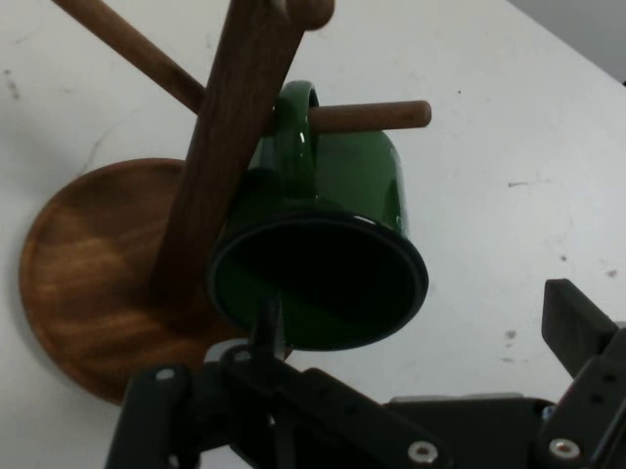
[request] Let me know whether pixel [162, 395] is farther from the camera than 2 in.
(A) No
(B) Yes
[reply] (B)
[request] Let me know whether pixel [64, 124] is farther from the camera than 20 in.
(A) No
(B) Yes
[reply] (A)
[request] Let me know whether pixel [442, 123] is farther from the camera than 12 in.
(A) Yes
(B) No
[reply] (A)
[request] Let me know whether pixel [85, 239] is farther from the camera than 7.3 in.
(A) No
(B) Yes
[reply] (B)
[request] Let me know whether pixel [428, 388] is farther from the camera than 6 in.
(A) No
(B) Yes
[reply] (B)
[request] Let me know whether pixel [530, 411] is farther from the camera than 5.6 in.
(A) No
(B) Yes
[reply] (A)
